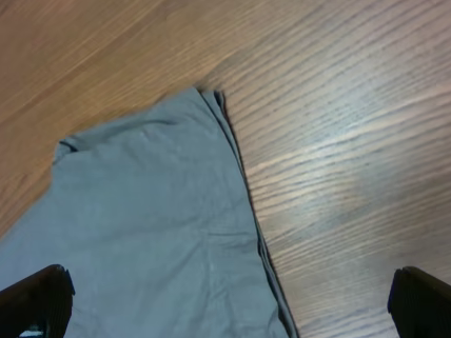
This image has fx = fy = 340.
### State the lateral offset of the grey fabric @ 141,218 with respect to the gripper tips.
11.0 centimetres left

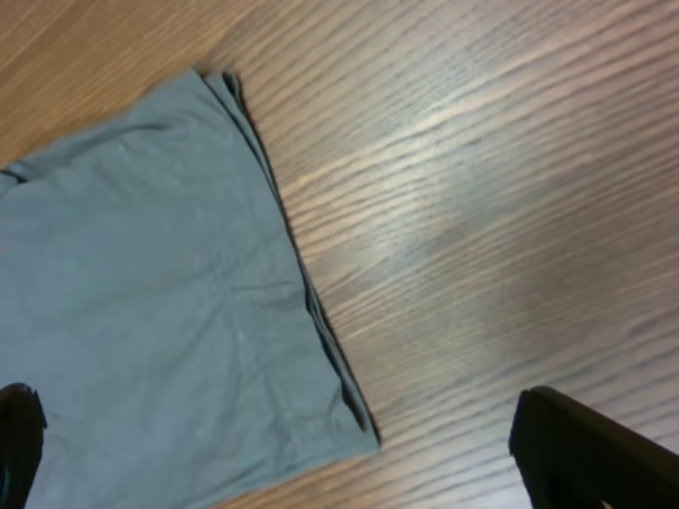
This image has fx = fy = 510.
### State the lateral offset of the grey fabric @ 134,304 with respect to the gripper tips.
12.0 centimetres left

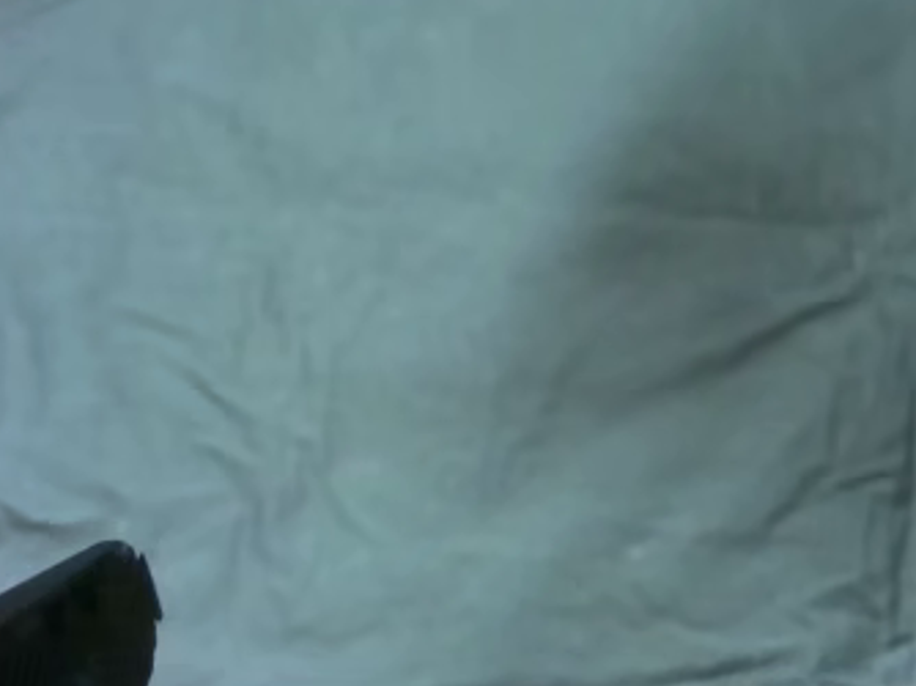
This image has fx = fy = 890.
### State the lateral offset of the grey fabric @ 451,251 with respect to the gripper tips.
3.9 centimetres left

